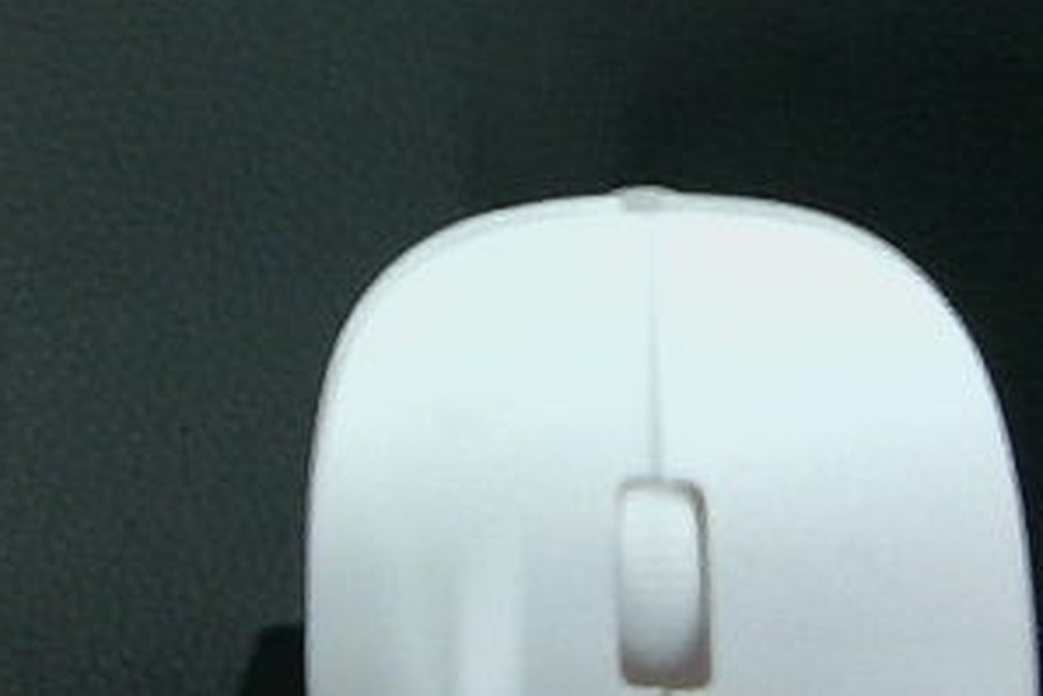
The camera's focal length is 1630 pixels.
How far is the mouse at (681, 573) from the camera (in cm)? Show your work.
Physical size ≈ 5.7 cm
Edges: (309, 573), (1027, 573)
Apparent size = 1027 - 309 = 718 px
Distance from the camera = focal length · physical size / apparent size = 1630 · 5.7 / 718 = 12.9 cm
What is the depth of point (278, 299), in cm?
17.7
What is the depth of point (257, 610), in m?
0.180
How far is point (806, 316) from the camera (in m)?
0.130
